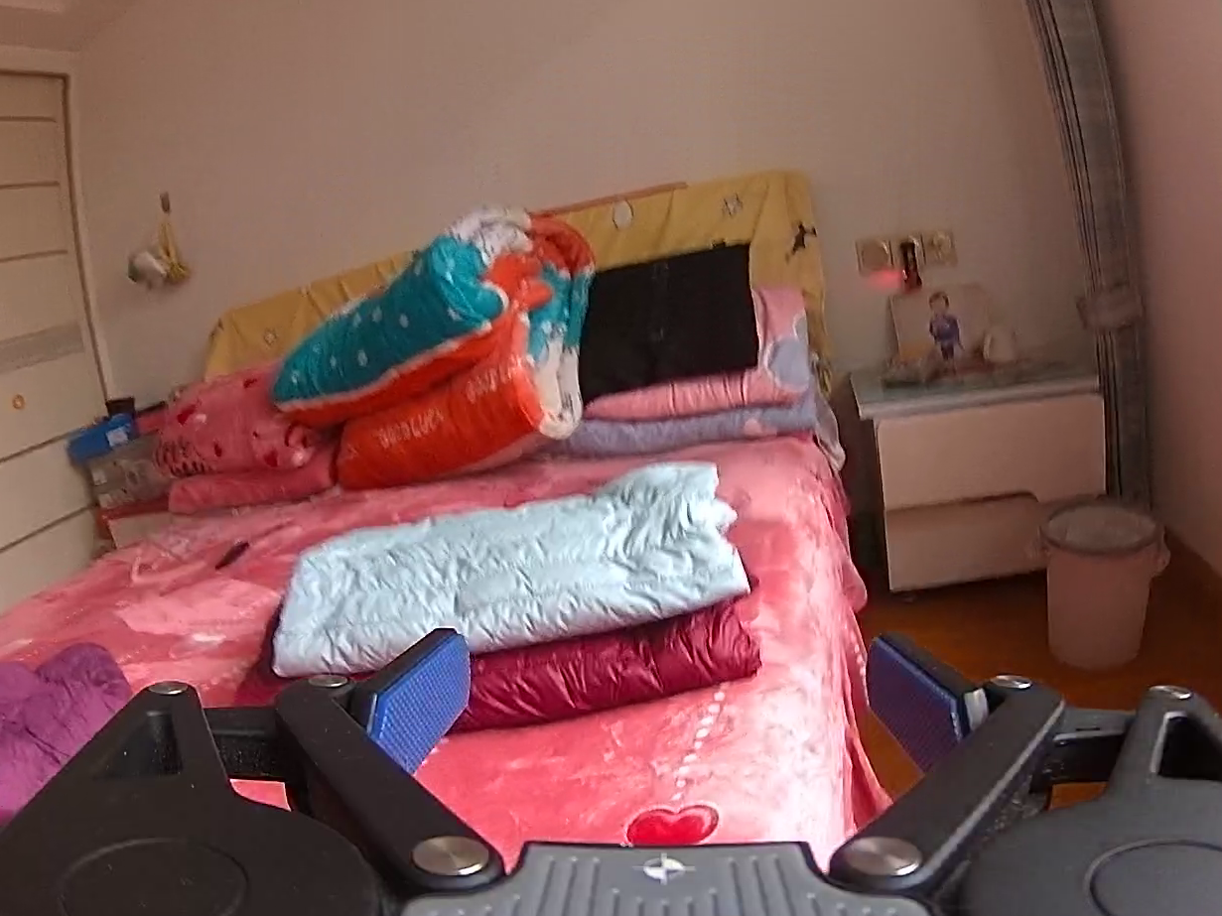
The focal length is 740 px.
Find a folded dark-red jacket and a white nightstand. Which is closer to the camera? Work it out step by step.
Folded dark-red jacket: at (612, 665), depth ~ 60.5 cm
White nightstand: at (990, 471), depth ~ 141.8 cm
Compare the depths: 60.5 < 141.8
Answer: folded dark-red jacket
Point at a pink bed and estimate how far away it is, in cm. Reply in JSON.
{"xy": [761, 729], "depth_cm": 54.8}
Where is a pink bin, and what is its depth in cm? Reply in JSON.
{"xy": [1099, 595], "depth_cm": 114.6}
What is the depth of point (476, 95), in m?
1.807
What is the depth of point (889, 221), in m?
1.730
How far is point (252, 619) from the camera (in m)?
0.895
